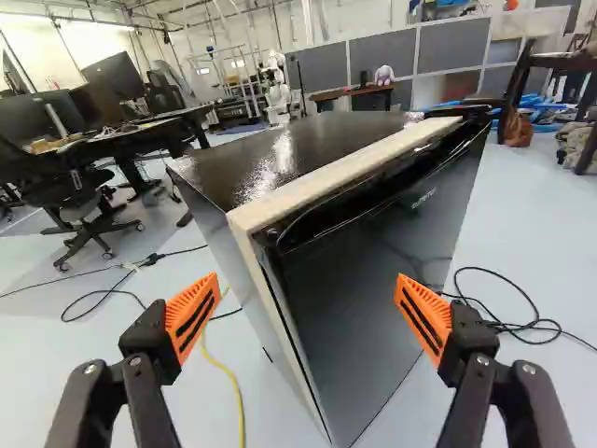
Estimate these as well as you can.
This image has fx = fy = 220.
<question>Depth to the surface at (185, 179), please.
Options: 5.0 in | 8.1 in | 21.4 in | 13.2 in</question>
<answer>13.2 in</answer>
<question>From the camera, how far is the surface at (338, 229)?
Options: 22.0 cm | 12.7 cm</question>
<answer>22.0 cm</answer>
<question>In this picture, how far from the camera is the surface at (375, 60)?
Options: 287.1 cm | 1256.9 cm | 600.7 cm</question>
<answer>287.1 cm</answer>
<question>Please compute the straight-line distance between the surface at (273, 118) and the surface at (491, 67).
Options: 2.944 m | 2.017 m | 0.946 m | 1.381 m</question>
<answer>2.944 m</answer>
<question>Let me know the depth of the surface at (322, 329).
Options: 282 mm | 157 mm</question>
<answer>282 mm</answer>
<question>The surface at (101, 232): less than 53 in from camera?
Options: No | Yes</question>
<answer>No</answer>
